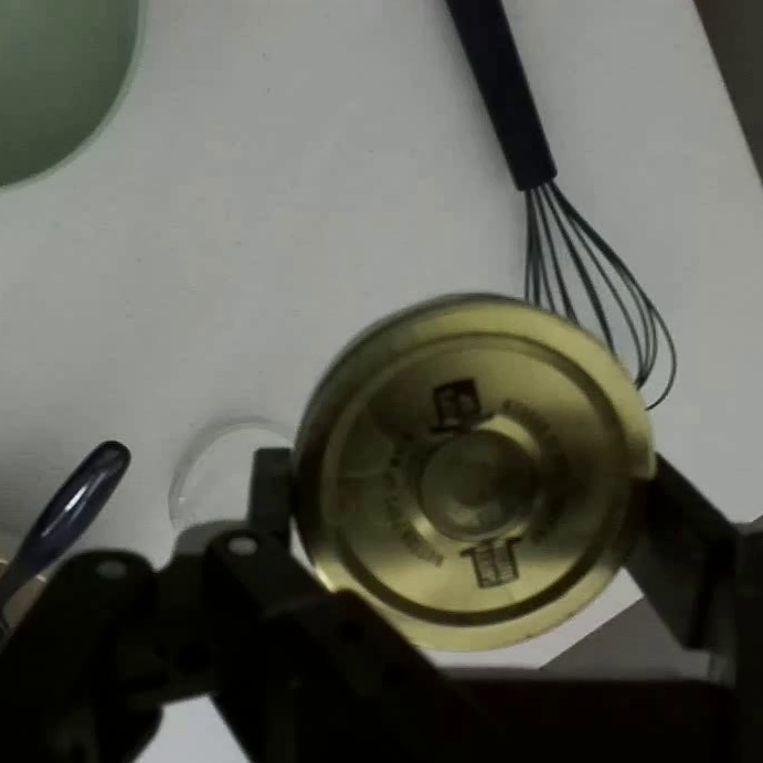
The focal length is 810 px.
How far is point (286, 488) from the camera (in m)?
0.142
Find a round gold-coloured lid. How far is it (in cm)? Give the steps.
Pixel: (475, 448)
Edges: (326, 374), (620, 566)
Apparent size = √((620 - 326)² + (566 - 374)²) = 351 px
Physical size ≈ 6.6 cm
Depth = focal length × physical size / apparent size = 810 × 6.6 / 351 = 15.2 cm
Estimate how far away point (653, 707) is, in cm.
9.2
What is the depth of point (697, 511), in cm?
13.5
